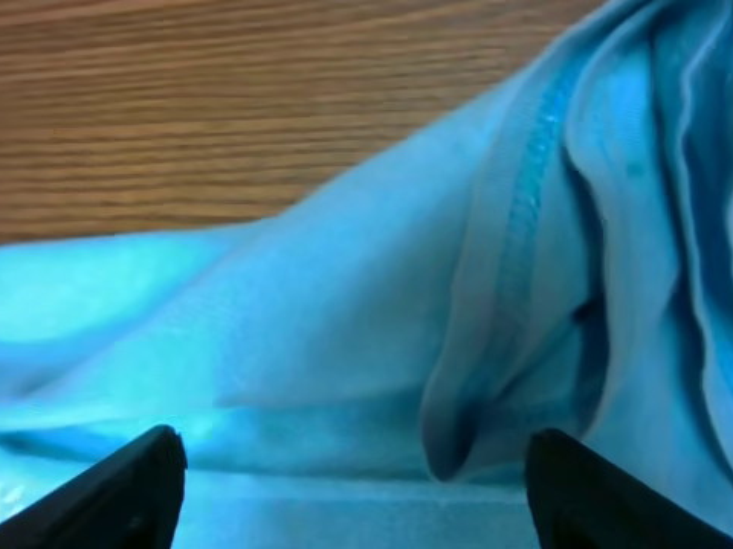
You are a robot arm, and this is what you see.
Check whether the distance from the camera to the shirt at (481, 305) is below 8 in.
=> yes
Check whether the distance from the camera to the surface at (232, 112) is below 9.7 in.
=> yes
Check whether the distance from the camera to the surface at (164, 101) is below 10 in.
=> yes
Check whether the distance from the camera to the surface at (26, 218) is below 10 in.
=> yes
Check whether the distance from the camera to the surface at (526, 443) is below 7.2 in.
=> yes
